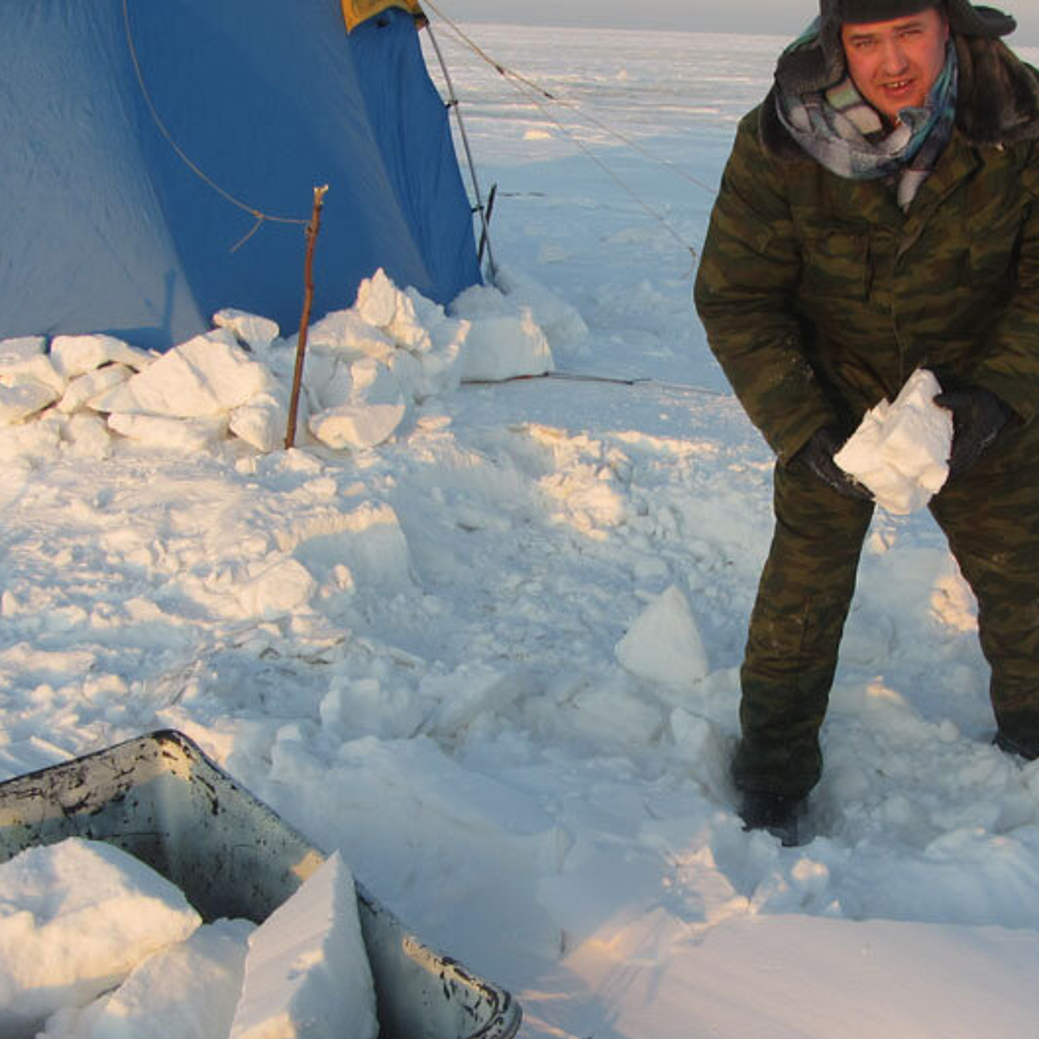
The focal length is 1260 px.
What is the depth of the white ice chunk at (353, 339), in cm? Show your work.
Endpoints: (310, 344), (396, 349)
True size ~ 38.2 cm
Size in pixels = sqrt((396 - 310)**2 + (349 - 344)**2) = 86 px
Distance from the camera = focal length * true size / size in pixels = 1260 * 38.2 / 86 = 559.7 cm
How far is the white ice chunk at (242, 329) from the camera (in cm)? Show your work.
Endpoints: (218, 311), (270, 350)
True size ~ 27.7 cm
Size in pixels = sqrt((270 - 218)**2 + (350 - 311)**2) = 65 px
Distance from the camera = focal length * true size / size in pixels = 1260 * 27.7 / 65 = 537.0 cm
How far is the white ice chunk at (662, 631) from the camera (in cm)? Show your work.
Endpoints: (689, 600), (622, 667)
True size ~ 26.0 cm
Size in pixels = sqrt((689 - 622)**2 + (667 - 600)**2) = 95 px
Distance from the camera = focal length * true size / size in pixels = 1260 * 26.0 / 95 = 344.8 cm
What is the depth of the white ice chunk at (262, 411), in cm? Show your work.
Endpoints: (267, 378), (267, 453)
True size ~ 29.4 cm
Size in pixels = 453 - 378 = 75 px
Distance from the camera = focal length * true size / size in pixels = 1260 * 29.4 / 75 = 493.9 cm
